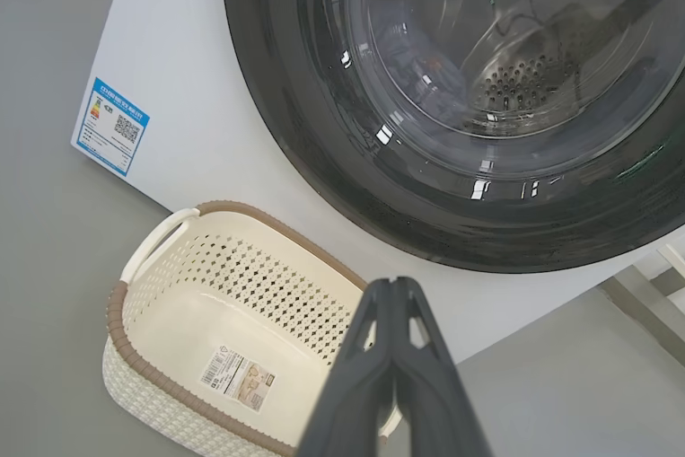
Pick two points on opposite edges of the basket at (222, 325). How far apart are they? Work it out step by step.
Physical size ≈ 22.7 cm
Edge pixels: (173, 440), (269, 217)
Size in the image = √((269 - 173)² + (440 - 217)²) = 243 px
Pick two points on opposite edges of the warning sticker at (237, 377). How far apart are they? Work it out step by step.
Physical size ≈ 7.4 cm
Edge pixels: (208, 362), (268, 393)
Size in the image = √((268 - 208)² + (393 - 362)²) = 68 px
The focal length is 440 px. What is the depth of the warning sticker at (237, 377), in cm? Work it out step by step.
Depth = focal length · physical size / size in the image = 440 · 7.4 / 68 = 47.9 cm
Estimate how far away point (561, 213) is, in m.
0.410
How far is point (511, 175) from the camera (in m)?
0.425
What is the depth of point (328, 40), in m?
0.370
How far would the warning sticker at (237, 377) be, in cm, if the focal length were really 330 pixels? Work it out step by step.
Depth = focal length · physical size / size in the image = 330 · 7.4 / 68 = 35.9 cm
